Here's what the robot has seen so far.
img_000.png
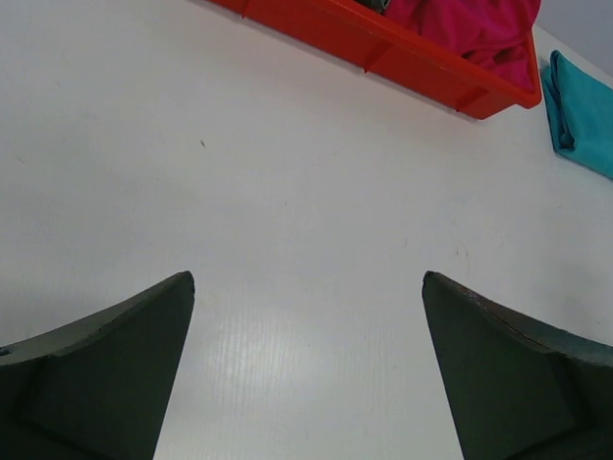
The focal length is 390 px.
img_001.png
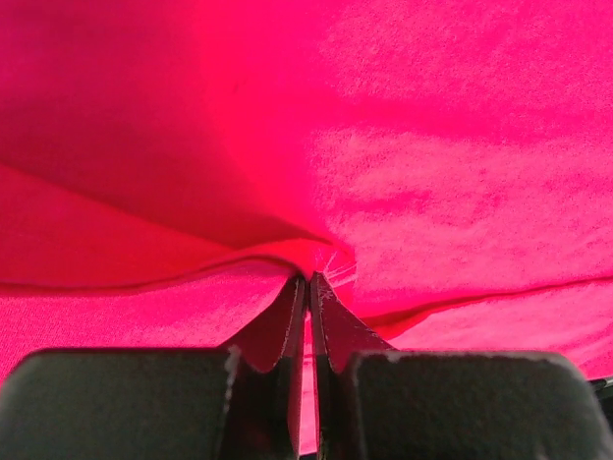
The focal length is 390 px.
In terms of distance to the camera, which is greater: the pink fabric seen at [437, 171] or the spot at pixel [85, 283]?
pink fabric seen at [437, 171]
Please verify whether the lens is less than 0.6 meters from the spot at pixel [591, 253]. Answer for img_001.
yes
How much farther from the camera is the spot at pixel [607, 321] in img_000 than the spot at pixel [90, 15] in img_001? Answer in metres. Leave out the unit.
0.426
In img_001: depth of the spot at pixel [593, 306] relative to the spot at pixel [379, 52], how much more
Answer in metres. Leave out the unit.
0.158
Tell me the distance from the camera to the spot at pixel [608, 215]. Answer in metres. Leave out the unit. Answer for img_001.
0.235
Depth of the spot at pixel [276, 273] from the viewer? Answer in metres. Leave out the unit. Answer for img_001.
0.178
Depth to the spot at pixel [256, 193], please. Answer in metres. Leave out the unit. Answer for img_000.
0.340
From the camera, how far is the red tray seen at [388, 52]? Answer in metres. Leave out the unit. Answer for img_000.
0.402
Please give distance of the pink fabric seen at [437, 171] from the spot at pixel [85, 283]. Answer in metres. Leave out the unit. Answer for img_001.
0.156
